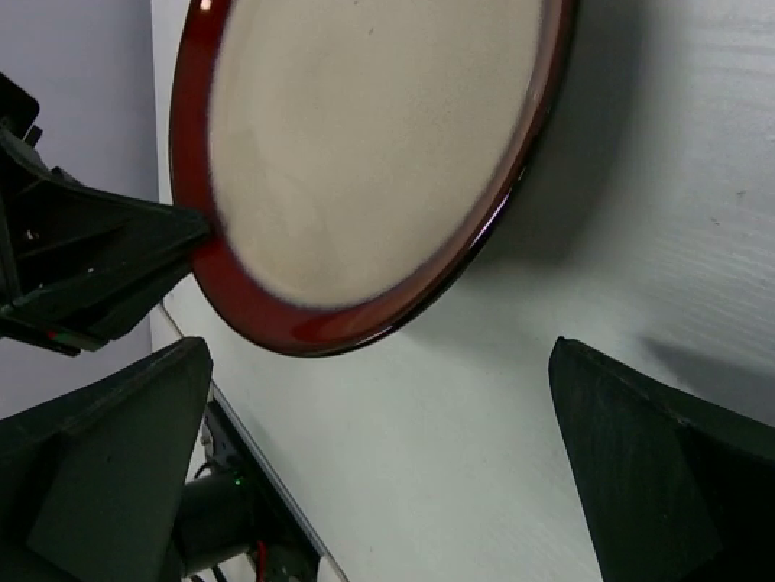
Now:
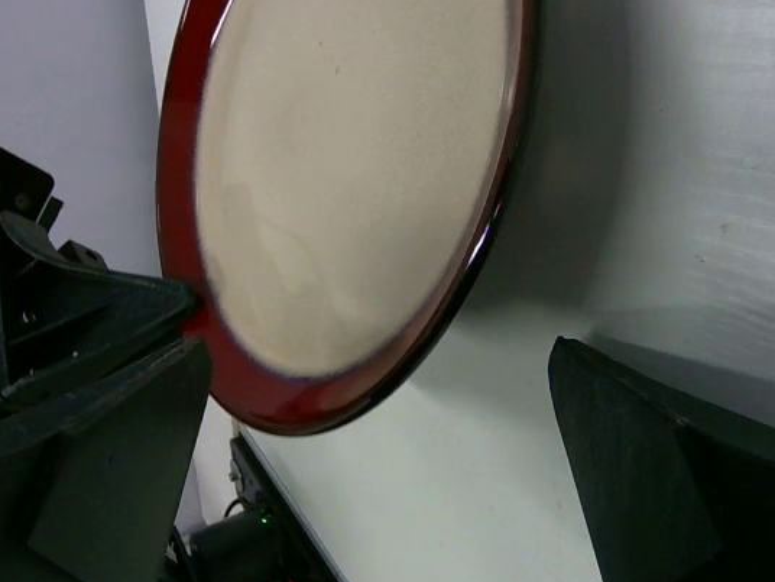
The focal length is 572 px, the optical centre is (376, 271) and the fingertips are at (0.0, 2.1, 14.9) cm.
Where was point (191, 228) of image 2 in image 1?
[204, 160]
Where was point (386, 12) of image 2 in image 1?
out of view
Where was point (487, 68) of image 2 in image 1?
[519, 50]
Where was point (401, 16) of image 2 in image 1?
out of view
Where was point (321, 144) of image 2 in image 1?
[351, 103]
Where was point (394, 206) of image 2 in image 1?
[416, 162]
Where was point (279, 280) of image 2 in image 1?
[291, 220]
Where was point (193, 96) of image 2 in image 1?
[213, 35]
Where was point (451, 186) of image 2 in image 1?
[474, 150]
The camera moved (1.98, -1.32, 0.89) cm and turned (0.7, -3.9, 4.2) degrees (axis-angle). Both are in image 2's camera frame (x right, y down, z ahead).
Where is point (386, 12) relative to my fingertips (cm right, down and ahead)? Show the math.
In image 1: out of view, so can't triangulate
Estimated depth ≈ 17.4 cm
Right of the camera = (x − centre x) × depth / focal length = (386 − 376) × 17.4 / 572 = 0.3 cm
Down from the camera = (y − centre y) × depth / focal length = (12 − 271) × 17.4 / 572 = -7.9 cm
Offset = (right, down, depth) − fingertips = (0.3, -7.9, 17.4) − (0.0, 2.1, 14.9) = (0.3, -10.0, 2.5) cm
Between the fingers? no
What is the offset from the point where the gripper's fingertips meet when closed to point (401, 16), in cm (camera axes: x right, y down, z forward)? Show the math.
In image 1: out of view, so can't triangulate
Estimated depth ≈ 16.9 cm
Right of the camera = (x − centre x) × depth / focal length = (401 − 376) × 16.9 / 572 = 0.7 cm
Down from the camera = (y − centre y) × depth / focal length = (16 − 271) × 16.9 / 572 = -7.5 cm
Offset = (right, down, depth) − fingertips = (0.7, -7.5, 16.9) − (0.0, 2.1, 14.9) = (0.7, -9.6, 2.0) cm
Between the fingers? no
